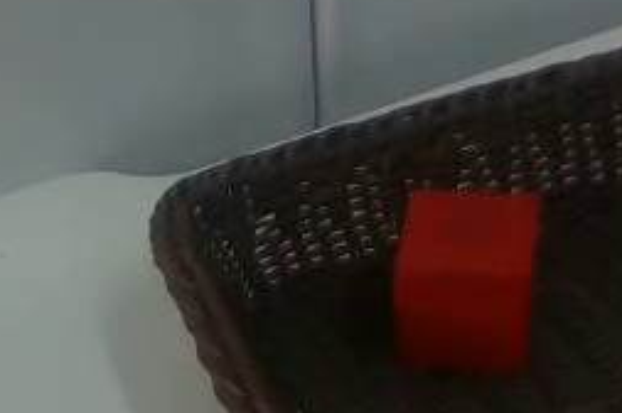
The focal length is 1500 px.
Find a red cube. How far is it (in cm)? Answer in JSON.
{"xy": [468, 281], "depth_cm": 55.5}
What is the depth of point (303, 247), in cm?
63.1
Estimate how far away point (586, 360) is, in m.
0.587
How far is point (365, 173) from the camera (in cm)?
62.1
